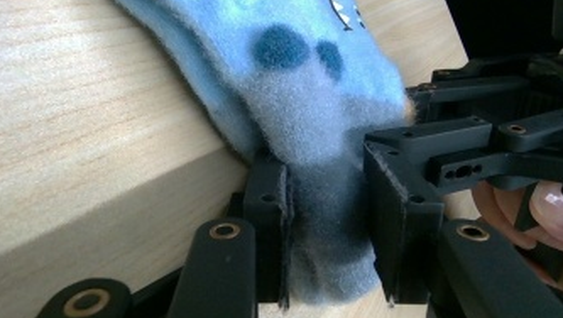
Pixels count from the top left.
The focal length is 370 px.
Where along the depth axis is the spot at (196,119), counting from the camera (centimetres)?
Approx. 9.5 centimetres.
is the glove located at (308,58) closer than 6 centimetres to the camera
Yes or no?
No.
Compute the depth of the spot at (63,249) in camera coordinates. Answer in centimetres.
Approx. 6.9 centimetres.
need distance the glove located at (308,58) to the spot at (190,239)
Answer in centimetres.
Approx. 5.7 centimetres.
Tell me the distance between the spot at (335,212) and the spot at (63,249). Answer in centimetres.
Approx. 5.8 centimetres.
hey which is further back, the spot at (335,212) or the spot at (227,256)
The spot at (335,212).
